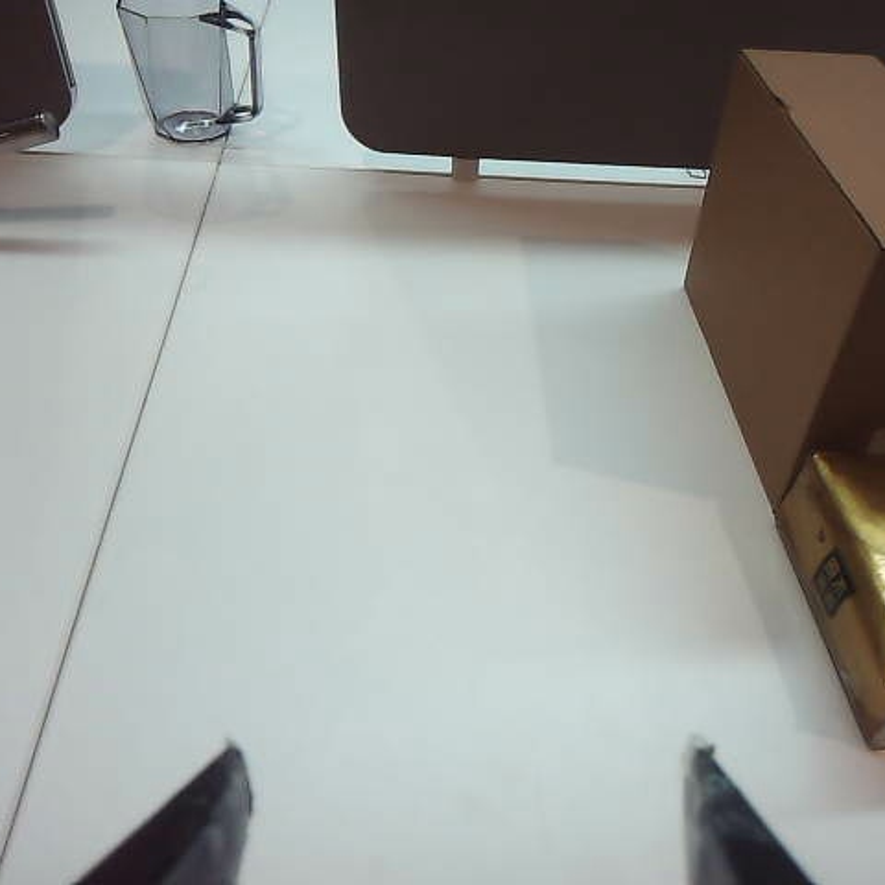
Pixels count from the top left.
Does the brown cardboard box at (869,275) lie on the left-hand or right-hand side of the gripper?
(A) left
(B) right
(B)
From the camera, how far is the brown cardboard box at (869,275)?
(A) 23.4 cm
(B) 14.6 cm
(C) 37.3 cm
(D) 9.2 cm
(C)
